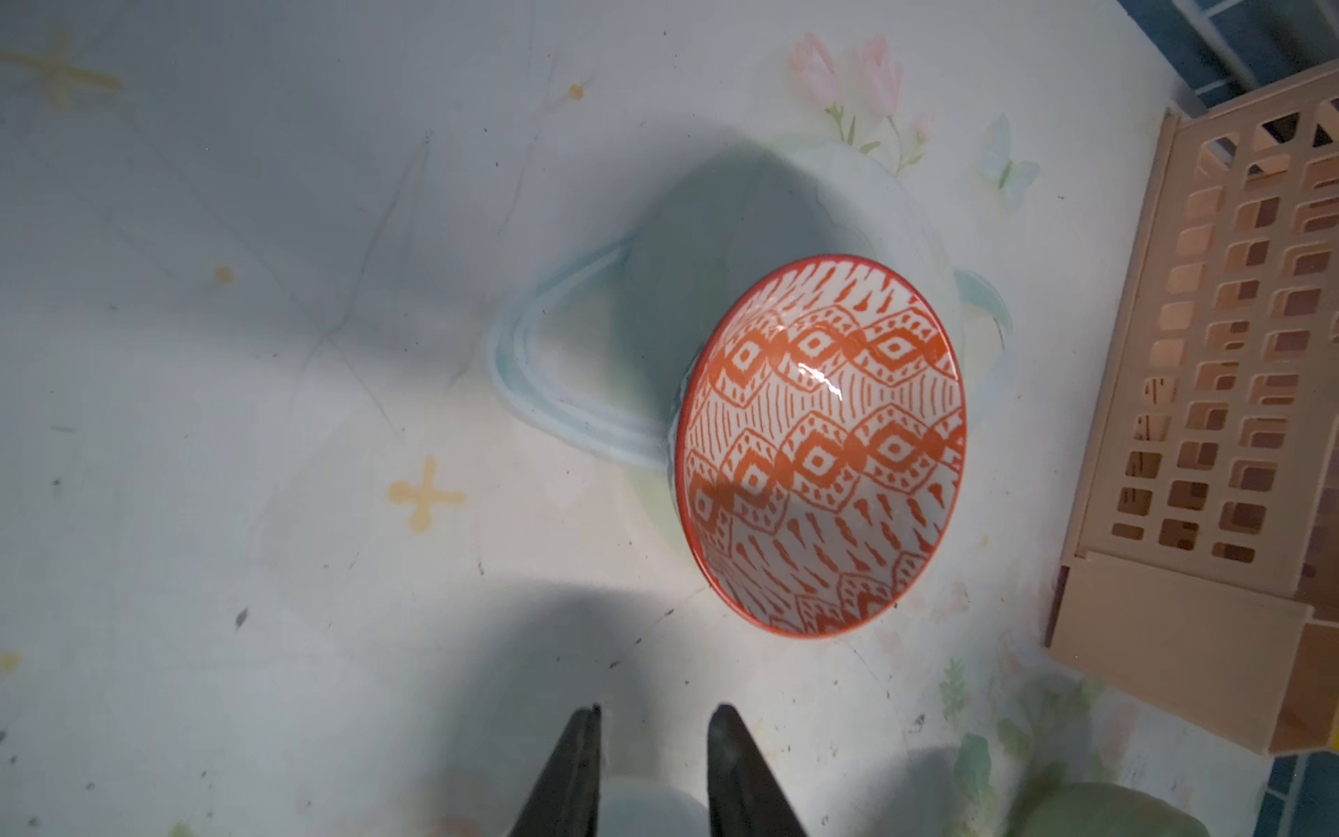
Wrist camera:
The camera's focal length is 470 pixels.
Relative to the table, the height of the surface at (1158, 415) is 3 centimetres.
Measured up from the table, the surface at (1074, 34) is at 0 centimetres.
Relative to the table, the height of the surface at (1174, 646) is 6 centimetres.
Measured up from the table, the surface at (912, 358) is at 5 centimetres.
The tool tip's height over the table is 9 centimetres.
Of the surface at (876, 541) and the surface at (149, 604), the surface at (149, 604) is lower.
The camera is 18 centimetres above the table.
